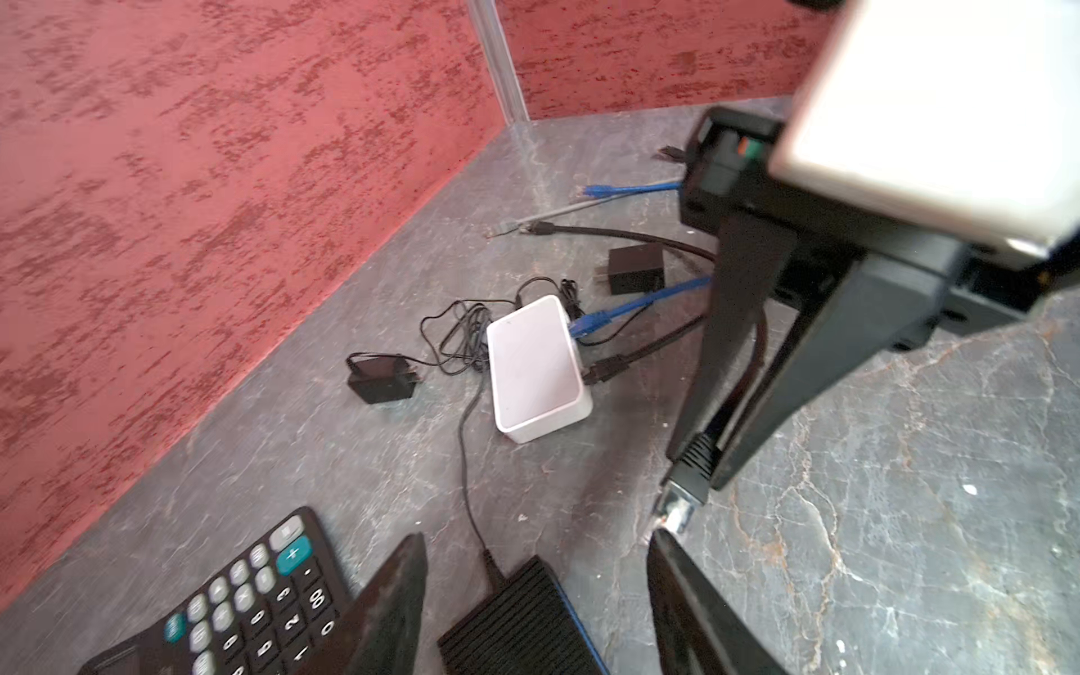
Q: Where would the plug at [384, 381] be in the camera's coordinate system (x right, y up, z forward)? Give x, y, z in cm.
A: [-13.5, -3.9, 34.1]
